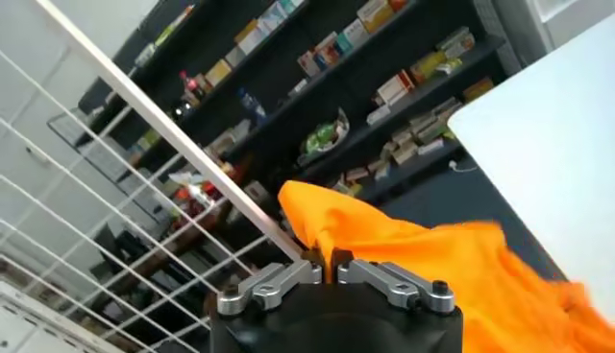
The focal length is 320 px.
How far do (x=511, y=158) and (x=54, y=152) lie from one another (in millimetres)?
2708

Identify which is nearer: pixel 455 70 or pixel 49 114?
pixel 455 70

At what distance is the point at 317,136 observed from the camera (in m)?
1.79

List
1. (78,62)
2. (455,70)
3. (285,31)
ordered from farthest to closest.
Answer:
(78,62)
(285,31)
(455,70)

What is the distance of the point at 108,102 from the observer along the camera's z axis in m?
1.93

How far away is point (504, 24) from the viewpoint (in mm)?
1482

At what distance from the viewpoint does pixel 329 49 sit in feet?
5.55

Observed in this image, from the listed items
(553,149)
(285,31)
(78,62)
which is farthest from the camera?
(78,62)

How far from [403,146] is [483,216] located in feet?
2.06

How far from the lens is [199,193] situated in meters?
1.42

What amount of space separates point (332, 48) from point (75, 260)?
2.56 meters

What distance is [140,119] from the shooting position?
202.6 centimetres

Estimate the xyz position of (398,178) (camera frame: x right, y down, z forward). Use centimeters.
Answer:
(51.5, -0.3, 184.9)

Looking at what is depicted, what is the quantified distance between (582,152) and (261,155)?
187.0cm

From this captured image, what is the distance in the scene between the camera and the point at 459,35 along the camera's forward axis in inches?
62.02

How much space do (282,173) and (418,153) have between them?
83.4 cm

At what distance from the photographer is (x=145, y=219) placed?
231.2 centimetres

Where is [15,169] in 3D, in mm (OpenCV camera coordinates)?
(-2085, -72, 2212)

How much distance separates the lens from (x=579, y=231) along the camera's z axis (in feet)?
0.97

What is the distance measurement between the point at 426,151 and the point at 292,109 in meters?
0.83

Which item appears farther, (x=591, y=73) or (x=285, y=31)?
(x=285, y=31)

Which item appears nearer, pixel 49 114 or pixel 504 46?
pixel 504 46

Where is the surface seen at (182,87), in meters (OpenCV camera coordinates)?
(-0.775, -0.554, 1.900)
